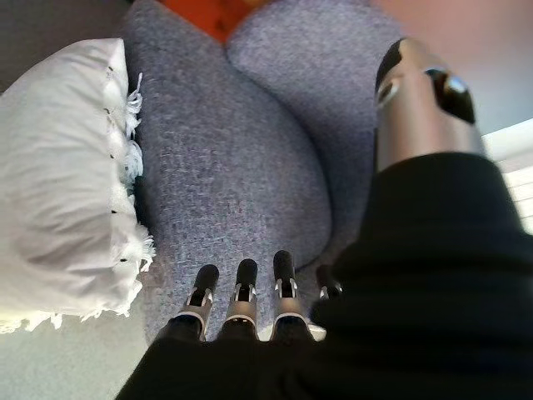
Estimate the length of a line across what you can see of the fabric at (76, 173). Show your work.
Actual size ≈ 37.9 cm
Opposite edges: (76, 42), (76, 314)
Apparent size = 314 − 42 = 272 px
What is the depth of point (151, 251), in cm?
39.0
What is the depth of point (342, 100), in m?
0.735
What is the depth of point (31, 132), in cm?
33.1
